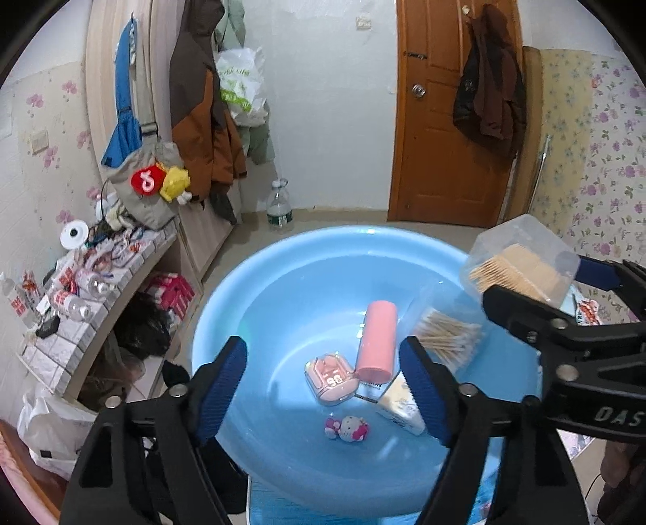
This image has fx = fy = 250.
1. Pixel <382, 247> or pixel <416, 80>: which one is farther away from the camera? Reply in plain English.
Of pixel <382, 247> and pixel <416, 80>, the more remote from the camera is pixel <416, 80>.
2. Estimate the camera's range to pixel <303, 106>. In mm, please. Reply in plain English.
Pixel <303, 106> appears at a camera distance of 1204 mm.
3. Compare the depth of pixel <369, 274> and pixel <328, 63>; which is closer to the camera? Reply in plain English.
Between pixel <369, 274> and pixel <328, 63>, the lens is nearest to pixel <369, 274>.
4. how far between pixel <326, 406> and pixel <382, 247>
In mm, please. Reply in plain English.
Straight-line distance, pixel <326, 406> to pixel <382, 247>: 172 mm.
5. Quick sanity check: pixel <291, 119> more than 900 mm out from the camera? Answer yes or no.
yes
6. Say the depth of pixel <326, 406>. In mm, please. Reply in plain English.
Seen from the camera, pixel <326, 406> lies at a depth of 203 mm.
7. Pixel <328, 63> to pixel <291, 119>, how far (mm)? Reply in plain English.
The estimated distance from pixel <291, 119> to pixel <328, 63> is 416 mm.
